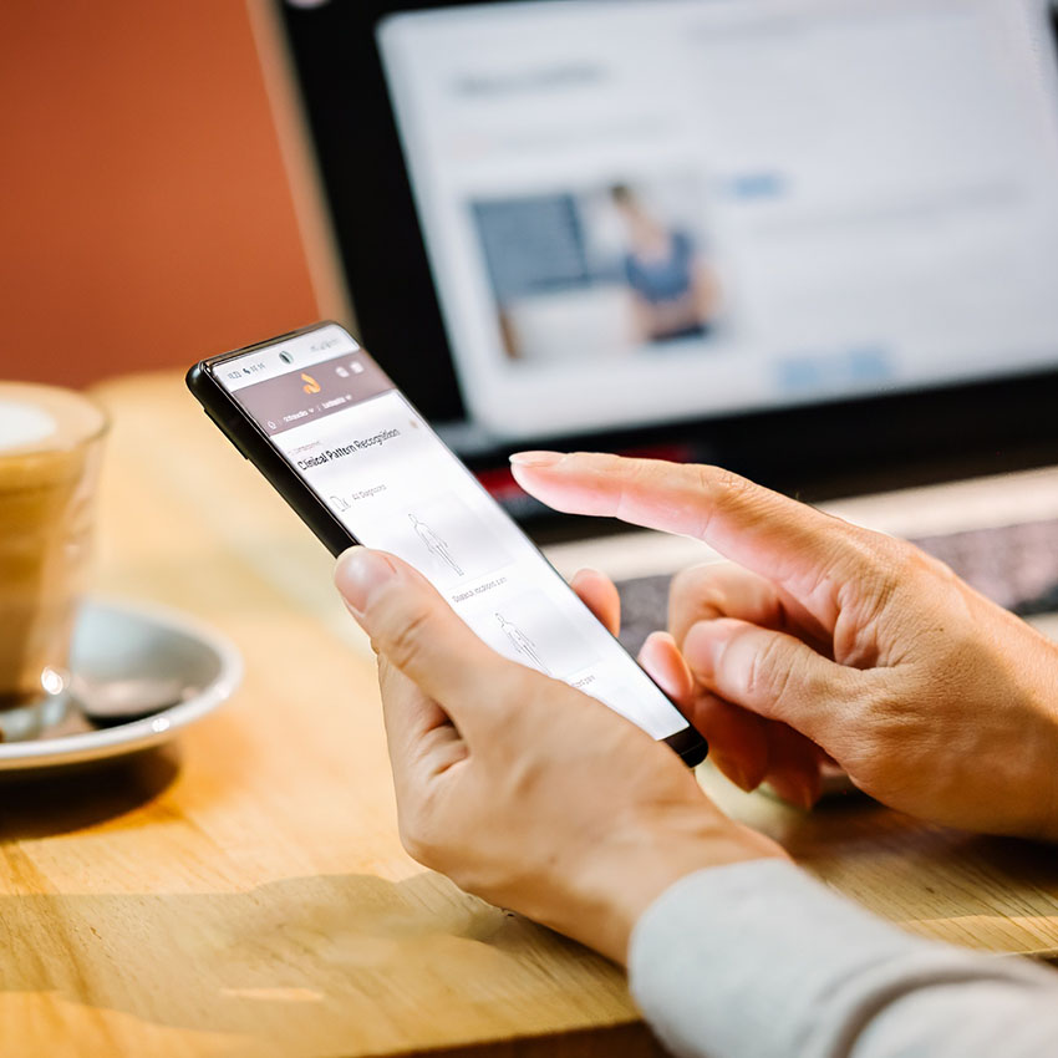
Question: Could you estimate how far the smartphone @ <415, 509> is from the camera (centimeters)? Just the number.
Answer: 44.8

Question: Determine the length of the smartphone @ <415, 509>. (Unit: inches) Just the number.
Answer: 5.6

